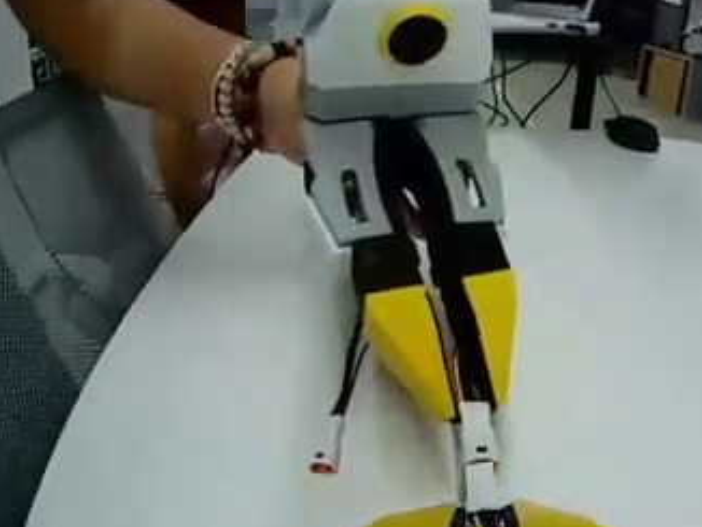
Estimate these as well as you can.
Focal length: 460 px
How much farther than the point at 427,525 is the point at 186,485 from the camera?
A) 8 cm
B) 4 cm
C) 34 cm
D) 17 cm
A) 8 cm

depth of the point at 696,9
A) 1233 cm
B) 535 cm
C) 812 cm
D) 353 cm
D) 353 cm

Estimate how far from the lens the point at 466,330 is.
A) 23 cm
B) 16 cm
B) 16 cm

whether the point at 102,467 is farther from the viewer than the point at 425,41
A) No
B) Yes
B) Yes

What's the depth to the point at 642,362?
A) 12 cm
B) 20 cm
B) 20 cm

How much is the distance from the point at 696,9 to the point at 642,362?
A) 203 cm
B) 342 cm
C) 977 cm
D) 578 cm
D) 578 cm

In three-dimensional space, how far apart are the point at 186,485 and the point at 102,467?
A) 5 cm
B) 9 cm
A) 5 cm

